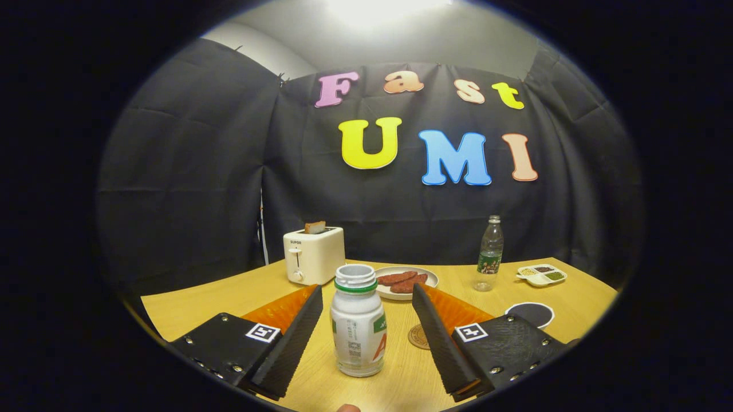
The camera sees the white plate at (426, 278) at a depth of fifty centimetres.
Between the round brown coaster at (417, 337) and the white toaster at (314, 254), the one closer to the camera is the round brown coaster.
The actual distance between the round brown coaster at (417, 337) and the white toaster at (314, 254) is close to thirty-three centimetres.
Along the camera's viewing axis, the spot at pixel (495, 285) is forty-two centimetres out.
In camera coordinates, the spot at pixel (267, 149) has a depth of ninety-three centimetres.
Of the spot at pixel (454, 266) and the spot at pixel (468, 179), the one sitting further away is the spot at pixel (468, 179).
